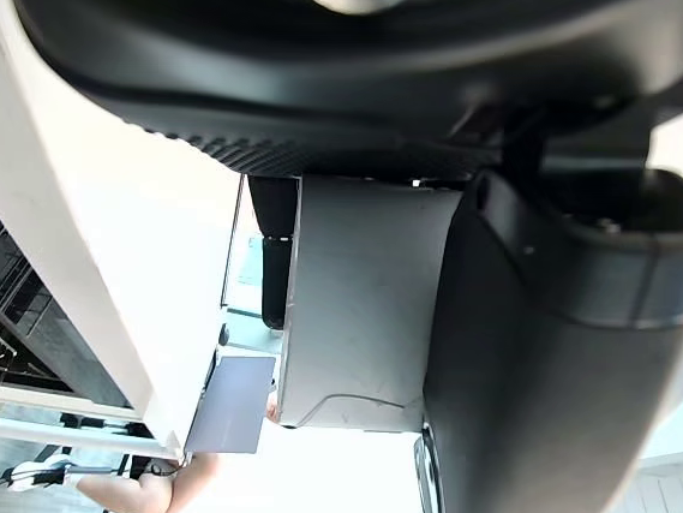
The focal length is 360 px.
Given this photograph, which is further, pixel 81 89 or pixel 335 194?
pixel 335 194

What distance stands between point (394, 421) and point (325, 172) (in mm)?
61

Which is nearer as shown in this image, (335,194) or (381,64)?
(381,64)

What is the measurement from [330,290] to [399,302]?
1.6 cm

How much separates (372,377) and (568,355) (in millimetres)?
48

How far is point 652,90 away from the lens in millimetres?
42

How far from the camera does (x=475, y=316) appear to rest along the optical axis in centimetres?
5.5

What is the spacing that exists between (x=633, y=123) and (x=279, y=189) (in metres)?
0.092

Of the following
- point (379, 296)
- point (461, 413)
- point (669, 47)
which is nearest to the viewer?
point (669, 47)

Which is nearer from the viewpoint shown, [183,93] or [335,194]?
[183,93]

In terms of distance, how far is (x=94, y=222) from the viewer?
22.4cm

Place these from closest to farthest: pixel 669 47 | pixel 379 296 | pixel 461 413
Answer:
pixel 669 47 < pixel 461 413 < pixel 379 296

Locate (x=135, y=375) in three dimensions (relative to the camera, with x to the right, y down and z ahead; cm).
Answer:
(-22.2, 12.9, 39.6)

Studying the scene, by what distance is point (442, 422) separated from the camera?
66 millimetres

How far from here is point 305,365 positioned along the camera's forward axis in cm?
8.3

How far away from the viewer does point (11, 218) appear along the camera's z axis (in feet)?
0.651

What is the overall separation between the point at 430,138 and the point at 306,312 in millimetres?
47

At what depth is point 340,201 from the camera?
0.270 ft

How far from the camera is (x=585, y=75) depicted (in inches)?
1.61

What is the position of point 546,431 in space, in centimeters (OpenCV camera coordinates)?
(2.8, 2.4, 4.5)

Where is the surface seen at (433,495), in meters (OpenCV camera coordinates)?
(0.019, 0.049, 0.068)

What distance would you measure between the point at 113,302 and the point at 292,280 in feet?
0.805

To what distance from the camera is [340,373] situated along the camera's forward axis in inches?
3.22
